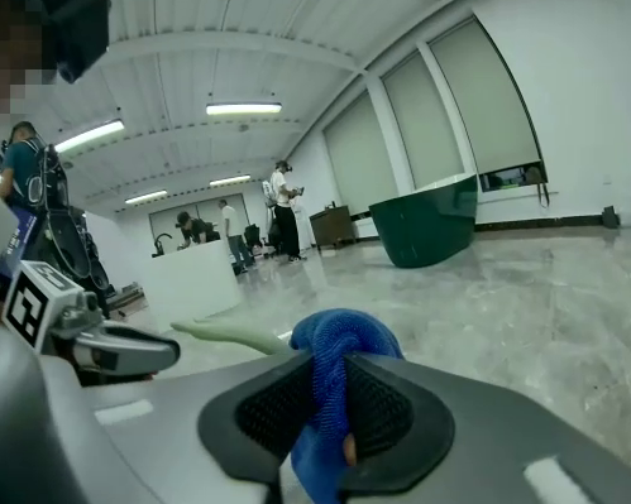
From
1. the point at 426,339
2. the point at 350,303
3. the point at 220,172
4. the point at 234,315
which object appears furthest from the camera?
the point at 220,172

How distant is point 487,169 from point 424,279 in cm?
179.0

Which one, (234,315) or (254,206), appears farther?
(254,206)

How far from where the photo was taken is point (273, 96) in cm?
275.9

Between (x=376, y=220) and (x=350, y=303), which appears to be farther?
(x=376, y=220)

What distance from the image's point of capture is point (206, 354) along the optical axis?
2.674ft

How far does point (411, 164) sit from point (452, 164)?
607mm

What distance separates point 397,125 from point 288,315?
2.91 metres

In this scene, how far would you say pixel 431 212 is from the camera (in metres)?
1.09

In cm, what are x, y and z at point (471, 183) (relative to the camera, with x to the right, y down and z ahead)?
(126.0, -57.4, 123.3)

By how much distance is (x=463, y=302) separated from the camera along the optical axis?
0.64 metres

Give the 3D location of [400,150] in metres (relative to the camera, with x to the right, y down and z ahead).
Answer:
(1.179, -1.454, 2.388)

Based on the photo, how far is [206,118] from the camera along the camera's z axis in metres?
2.74

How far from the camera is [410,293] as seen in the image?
2.938 feet

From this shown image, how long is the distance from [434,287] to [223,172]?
5.61 meters

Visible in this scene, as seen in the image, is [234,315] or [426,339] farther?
[234,315]

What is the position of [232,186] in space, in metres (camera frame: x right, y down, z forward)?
(-2.508, -1.959, 5.404)

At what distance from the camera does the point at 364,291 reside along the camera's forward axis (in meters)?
1.12

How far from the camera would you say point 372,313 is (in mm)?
820

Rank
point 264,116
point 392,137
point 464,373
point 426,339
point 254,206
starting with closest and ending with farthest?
point 464,373, point 426,339, point 392,137, point 264,116, point 254,206

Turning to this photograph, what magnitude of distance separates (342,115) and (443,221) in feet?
10.53

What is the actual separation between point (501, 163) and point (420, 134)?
1122 millimetres

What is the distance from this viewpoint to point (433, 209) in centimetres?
107.9
